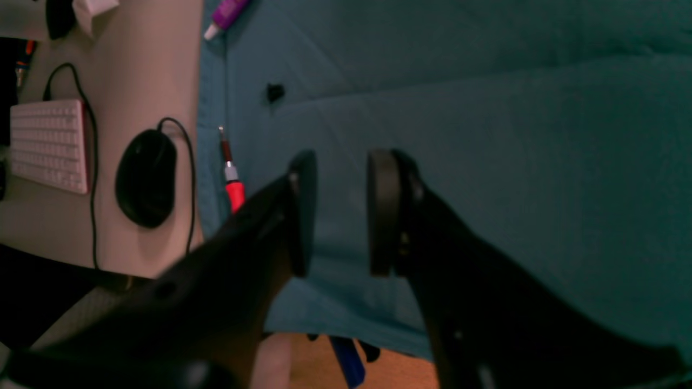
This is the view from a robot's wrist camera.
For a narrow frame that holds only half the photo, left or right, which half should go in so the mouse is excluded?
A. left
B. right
B.
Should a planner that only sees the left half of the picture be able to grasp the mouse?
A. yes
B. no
A.
